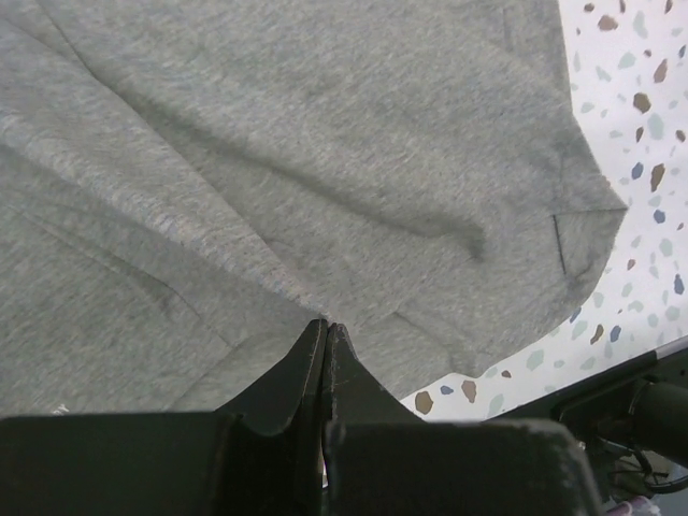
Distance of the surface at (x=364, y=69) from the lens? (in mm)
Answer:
268 mm.
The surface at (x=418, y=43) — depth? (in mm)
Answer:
276 mm.
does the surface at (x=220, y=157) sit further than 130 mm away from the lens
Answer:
Yep.
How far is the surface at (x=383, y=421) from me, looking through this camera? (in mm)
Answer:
71 mm.
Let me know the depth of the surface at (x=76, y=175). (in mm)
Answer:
206 mm.
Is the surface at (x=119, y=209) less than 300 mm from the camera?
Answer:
Yep.
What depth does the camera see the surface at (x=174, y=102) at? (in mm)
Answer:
236 mm.
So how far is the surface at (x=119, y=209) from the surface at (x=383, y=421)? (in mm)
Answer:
197 mm.
